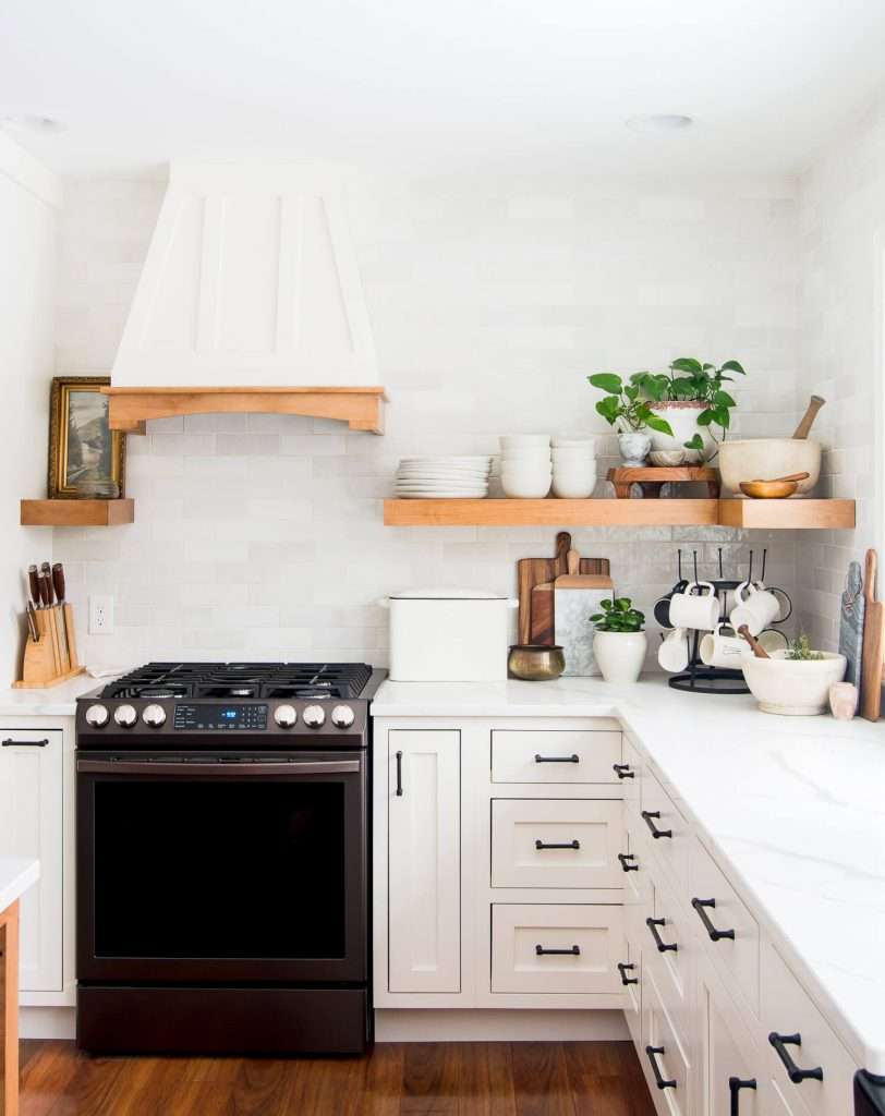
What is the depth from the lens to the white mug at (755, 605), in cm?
340.8
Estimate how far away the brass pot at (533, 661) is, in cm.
348.6
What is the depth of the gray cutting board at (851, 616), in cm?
304.9
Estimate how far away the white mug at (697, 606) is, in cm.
337.7
